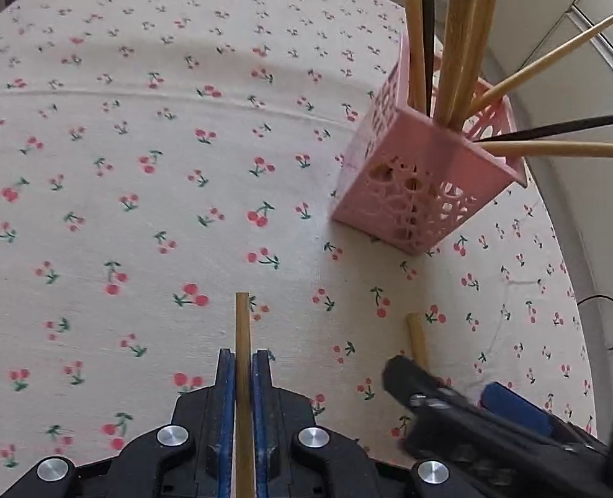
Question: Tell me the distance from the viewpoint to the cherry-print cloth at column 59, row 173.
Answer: Around 19.0 centimetres.

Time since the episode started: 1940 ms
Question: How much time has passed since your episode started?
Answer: 1940 ms

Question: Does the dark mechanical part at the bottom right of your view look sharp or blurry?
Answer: Blurry

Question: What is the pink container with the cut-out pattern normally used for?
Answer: Holding utensils upright

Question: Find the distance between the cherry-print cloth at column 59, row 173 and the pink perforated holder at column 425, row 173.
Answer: That's roughly 20.5 centimetres.

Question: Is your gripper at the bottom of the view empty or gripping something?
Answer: It is gripping a thin wooden stick between its jaws.

